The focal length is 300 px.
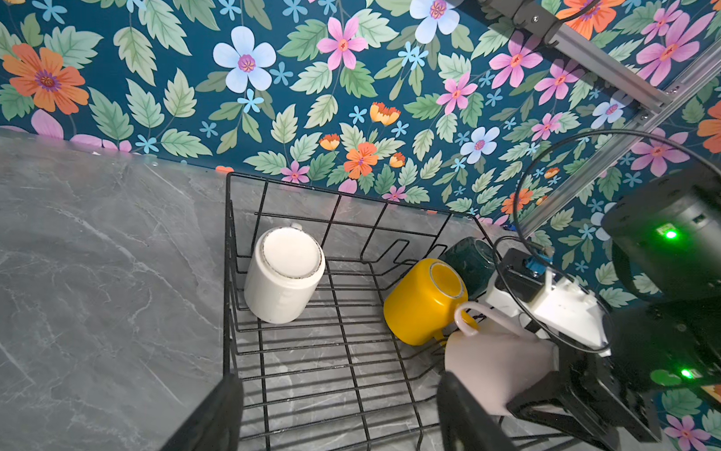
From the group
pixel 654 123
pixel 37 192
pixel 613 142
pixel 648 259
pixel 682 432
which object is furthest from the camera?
pixel 613 142

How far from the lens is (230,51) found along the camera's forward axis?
0.41 metres

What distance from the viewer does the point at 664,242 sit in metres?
0.20

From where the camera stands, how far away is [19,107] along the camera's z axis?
0.39 metres

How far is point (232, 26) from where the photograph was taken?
1.295 ft

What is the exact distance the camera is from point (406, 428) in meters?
0.38

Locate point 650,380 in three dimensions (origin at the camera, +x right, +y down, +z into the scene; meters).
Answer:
(0.209, 0.105, 0.229)

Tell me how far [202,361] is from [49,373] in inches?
4.97

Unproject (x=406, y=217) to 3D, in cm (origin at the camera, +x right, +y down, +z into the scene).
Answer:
(10.3, -1.7, 69.1)

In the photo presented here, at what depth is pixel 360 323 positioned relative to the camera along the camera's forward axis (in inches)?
17.28

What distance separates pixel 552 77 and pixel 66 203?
81.8cm

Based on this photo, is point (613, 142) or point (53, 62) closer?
point (53, 62)

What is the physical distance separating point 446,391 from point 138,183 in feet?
1.65

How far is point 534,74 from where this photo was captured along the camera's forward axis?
1.886 feet

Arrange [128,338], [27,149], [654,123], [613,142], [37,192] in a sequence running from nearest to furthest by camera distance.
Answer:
[128,338] → [37,192] → [27,149] → [654,123] → [613,142]

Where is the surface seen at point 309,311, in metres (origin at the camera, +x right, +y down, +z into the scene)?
(-0.073, 0.112, 0.415)

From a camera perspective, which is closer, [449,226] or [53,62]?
[53,62]

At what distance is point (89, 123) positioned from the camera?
1.386ft

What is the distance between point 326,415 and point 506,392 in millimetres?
192

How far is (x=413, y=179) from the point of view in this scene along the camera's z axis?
0.69m

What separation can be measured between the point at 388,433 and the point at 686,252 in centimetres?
32.3

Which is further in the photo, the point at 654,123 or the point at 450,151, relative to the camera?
the point at 654,123

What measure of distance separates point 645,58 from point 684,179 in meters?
0.61
